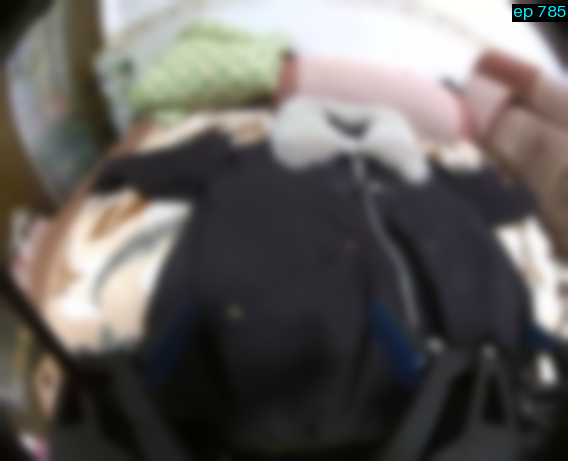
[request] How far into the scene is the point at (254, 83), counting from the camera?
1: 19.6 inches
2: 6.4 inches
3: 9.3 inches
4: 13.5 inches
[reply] 1
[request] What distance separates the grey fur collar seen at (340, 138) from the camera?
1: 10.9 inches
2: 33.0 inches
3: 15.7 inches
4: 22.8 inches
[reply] 3
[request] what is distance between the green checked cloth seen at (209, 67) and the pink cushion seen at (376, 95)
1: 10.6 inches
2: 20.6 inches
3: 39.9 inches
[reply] 2
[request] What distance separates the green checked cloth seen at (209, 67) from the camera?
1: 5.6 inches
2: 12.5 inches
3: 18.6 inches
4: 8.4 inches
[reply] 3
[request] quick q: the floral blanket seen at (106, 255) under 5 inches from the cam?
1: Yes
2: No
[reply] 2
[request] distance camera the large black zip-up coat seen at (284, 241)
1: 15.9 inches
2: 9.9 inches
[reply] 2
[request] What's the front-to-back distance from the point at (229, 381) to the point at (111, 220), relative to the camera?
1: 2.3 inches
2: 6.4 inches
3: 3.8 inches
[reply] 2
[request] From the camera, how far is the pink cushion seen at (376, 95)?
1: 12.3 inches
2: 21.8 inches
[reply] 2
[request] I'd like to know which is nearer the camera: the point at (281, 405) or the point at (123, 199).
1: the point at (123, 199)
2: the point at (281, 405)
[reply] 2
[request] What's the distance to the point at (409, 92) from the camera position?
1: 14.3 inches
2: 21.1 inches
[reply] 2
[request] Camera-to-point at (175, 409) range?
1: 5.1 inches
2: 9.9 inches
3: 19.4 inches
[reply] 1
